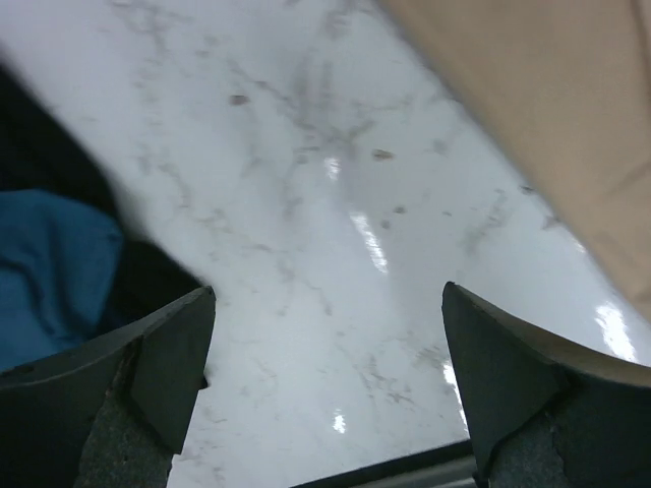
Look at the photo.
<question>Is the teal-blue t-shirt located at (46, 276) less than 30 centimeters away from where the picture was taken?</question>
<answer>Yes.</answer>
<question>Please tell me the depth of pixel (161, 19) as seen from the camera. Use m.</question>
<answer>About 0.211 meters.</answer>
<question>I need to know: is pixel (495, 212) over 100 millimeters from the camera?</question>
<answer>Yes.</answer>
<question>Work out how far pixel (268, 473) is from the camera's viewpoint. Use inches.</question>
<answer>About 13.1 inches.</answer>
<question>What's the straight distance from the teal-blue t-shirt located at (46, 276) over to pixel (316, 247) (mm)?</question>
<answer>About 160 millimeters.</answer>
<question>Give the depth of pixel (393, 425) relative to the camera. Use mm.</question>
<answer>About 297 millimeters.</answer>
